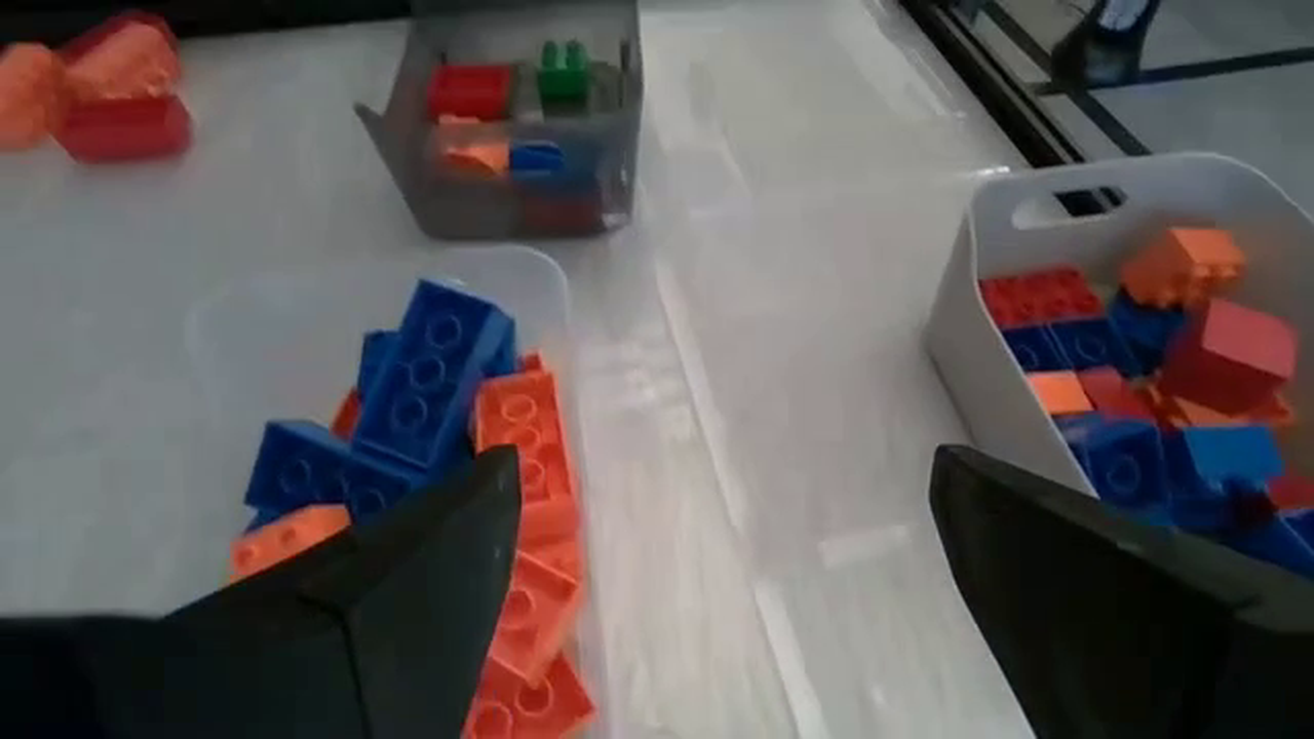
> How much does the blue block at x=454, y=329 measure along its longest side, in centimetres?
6.6 cm
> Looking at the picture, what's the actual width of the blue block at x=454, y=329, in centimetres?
3.7 cm
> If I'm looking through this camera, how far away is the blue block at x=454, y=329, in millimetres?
253 mm
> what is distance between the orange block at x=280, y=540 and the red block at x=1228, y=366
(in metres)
0.352 m
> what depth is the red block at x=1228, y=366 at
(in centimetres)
25.8 cm
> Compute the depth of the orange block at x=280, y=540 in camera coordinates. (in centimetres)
21.1 cm
